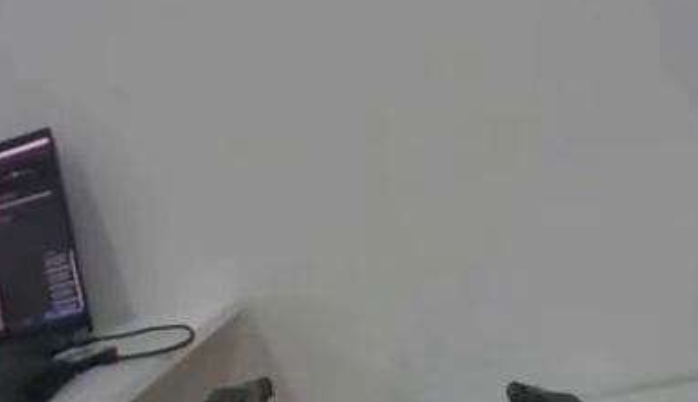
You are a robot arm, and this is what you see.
Query: Give me the range from the camera to the spot at pixel (491, 125). Round it. Spell it out.
Result: Sixty-five centimetres
Query: If I'm looking through this camera, how far away is the spot at pixel (355, 358)? Round it. Spell it out.
Result: Seventy-one centimetres
Query: Is the spot at pixel (90, 232) nearer the camera than the spot at pixel (629, 283), or is it the reverse?
Result: The spot at pixel (629, 283)
Query: What distance is the spot at pixel (228, 8) from the camera at? Round it. Spell it out.
Result: Seventy centimetres
Query: Q: distance between the spot at pixel (327, 281) and the spot at pixel (355, 358)? Round it. Spell it out.
Result: Ten centimetres
